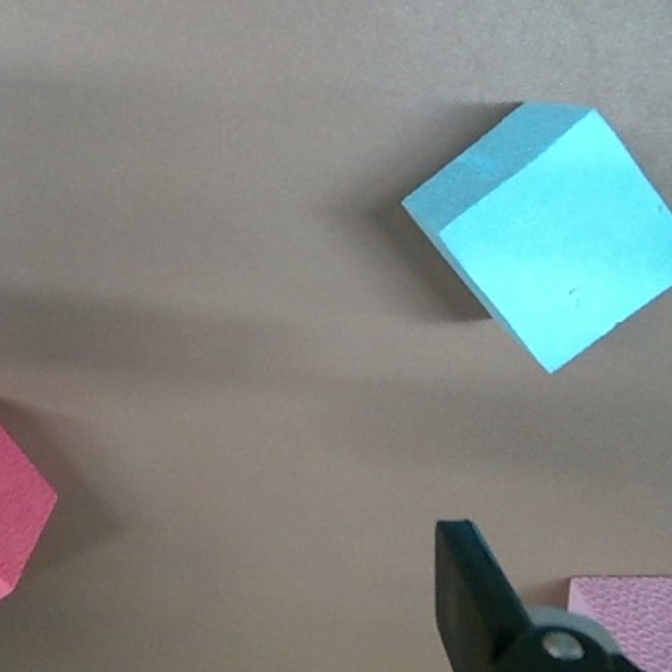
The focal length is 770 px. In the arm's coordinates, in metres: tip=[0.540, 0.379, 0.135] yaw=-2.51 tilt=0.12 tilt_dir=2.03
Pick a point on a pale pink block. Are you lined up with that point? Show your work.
Pale pink block: at (665, 621)
Spot straight below the gripper: (238, 326)
Error right in the image ~ 0.166 m
Error up in the image ~ -0.118 m
Image right, in the arm's axes = (cos(yaw), sin(yaw)) = (cos(-2.51), sin(-2.51)) = (-0.807, -0.590)
Image up, in the arm's axes = (-sin(yaw), cos(yaw)) = (0.590, -0.807)
Move = error right * image right + error up * image up = 0.166 * (-0.807, -0.590) + (-0.118) * (0.590, -0.807) = (-0.204, -0.003) m
Goal = tip + move = (0.540, 0.379) + (-0.204, -0.003) = (0.336, 0.376) m
Length of the move = sqrt((-0.204)**2 + (-0.003)**2) = 0.204 m
Lined up (within 0.02 m)? 0.204 >= 0.02, so no
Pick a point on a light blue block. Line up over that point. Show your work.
Light blue block: at (546, 216)
Spot straight below the gripper: (238, 326)
Error right in the image ~ 0.096 m
Error up in the image ~ 0.053 m
Image right, in the arm's axes = (cos(yaw), sin(yaw)) = (cos(-2.51), sin(-2.51)) = (-0.807, -0.590)
Image up, in the arm's axes = (-sin(yaw), cos(yaw)) = (0.590, -0.807)
Move = error right * image right + error up * image up = 0.096 * (-0.807, -0.590) + 0.053 * (0.590, -0.807) = (-0.046, -0.099) m
Goal = tip + move = (0.540, 0.379) + (-0.046, -0.099) = (0.494, 0.280) m
Length of the move = sqrt((-0.046)**2 + (-0.099)**2) = 0.109 m
Lined up already (within 0.02 m)? 0.109 >= 0.02, so no
